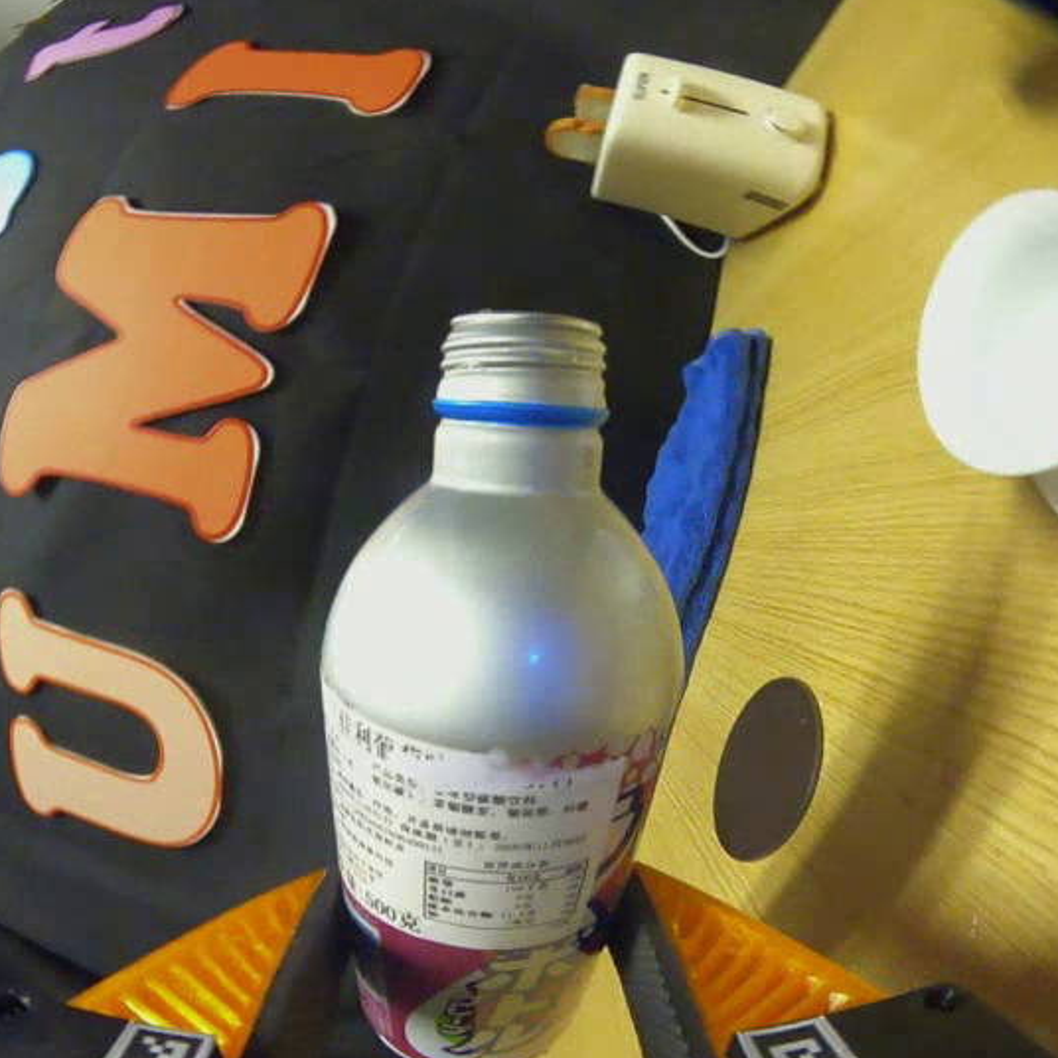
The image puts the bottle at a depth of 8.2 cm.
From the image, the width of the bottle is estimated at 5.4 cm.
